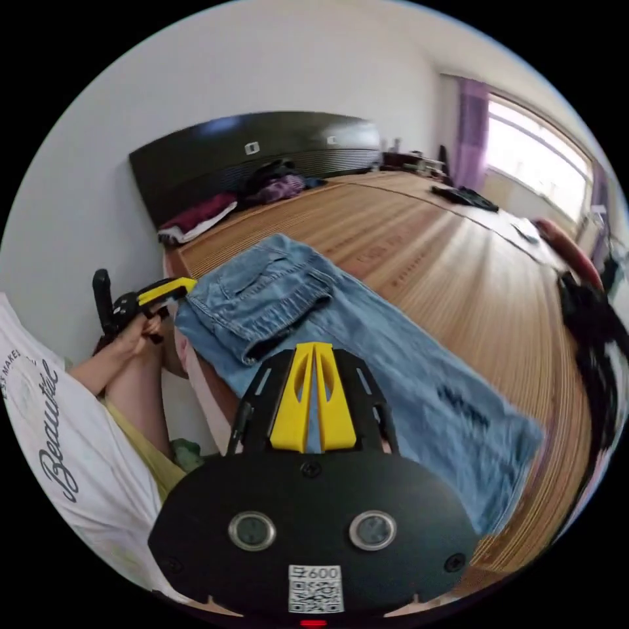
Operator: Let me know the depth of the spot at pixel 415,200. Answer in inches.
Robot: 25.9 inches
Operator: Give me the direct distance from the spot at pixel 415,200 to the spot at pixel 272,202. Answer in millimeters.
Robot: 667 millimeters
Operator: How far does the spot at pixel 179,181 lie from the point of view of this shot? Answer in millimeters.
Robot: 706 millimeters
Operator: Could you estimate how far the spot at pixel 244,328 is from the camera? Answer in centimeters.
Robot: 26.2 centimeters
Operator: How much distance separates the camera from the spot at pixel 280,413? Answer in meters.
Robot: 0.070 meters
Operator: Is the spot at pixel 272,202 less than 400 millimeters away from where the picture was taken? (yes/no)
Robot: no
